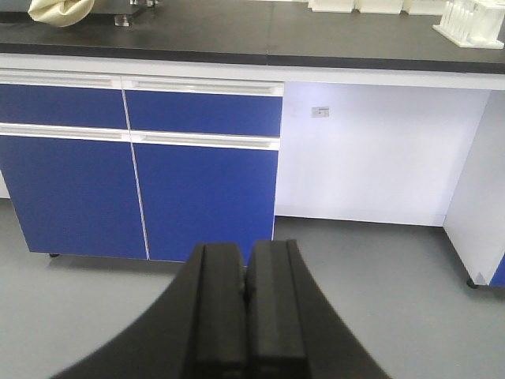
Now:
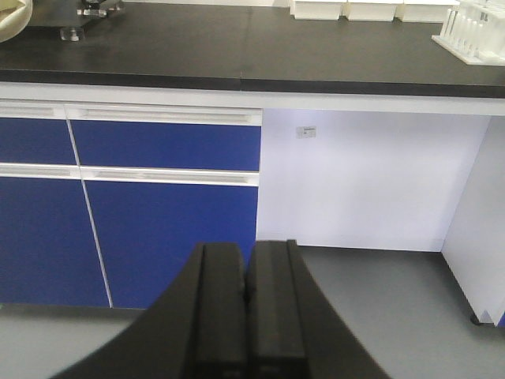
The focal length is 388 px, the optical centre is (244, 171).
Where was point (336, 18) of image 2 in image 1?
[349, 11]
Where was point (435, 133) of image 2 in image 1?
[437, 113]
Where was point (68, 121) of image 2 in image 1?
[123, 91]
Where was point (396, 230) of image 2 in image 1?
[401, 205]
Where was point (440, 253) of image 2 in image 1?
[442, 227]
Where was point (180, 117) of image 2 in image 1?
[215, 88]
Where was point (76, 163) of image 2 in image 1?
[127, 127]
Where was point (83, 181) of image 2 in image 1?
[131, 144]
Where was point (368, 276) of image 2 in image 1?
[374, 245]
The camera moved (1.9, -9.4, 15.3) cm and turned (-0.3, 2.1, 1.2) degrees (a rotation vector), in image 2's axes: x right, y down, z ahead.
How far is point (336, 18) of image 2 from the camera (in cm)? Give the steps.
Match in image 1: (349, 11)
Lens distortion: small
With the camera's turn undone = (349, 11) rotated by (0.3, -2.1, -1.2) degrees = (331, 8)
Parallax in y = 8 − 18 = -10 px
Pixels from centre = 8 − 171 = -163 px
Depth = (focal length × move down − pixels from centre × move ahead) / parallax = (388 × (-9.4) − (-163) × 15.3) / (-10) = (-3647.2 − (-2493.9)) / (-10) = -1153.3 / (-10) = 115.3 cm
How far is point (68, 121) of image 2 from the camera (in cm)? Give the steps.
Match in image 1: (123, 91)
Lens distortion: small
With the camera's turn undone = (123, 91) rotated by (0.3, -2.1, -1.2) degrees = (105, 91)
Parallax in x = 105 − 68 = 37 px
Pixels from centre = 105 − 244 = -139 px
Depth = (focal length × move right − pixels from centre × move ahead) / parallax = (388 × 1.9 − (-139) × 15.3) / 37 = (737.2 − (-2126.7)) / 37 = 2863.9 / 37 = 77.4 cm
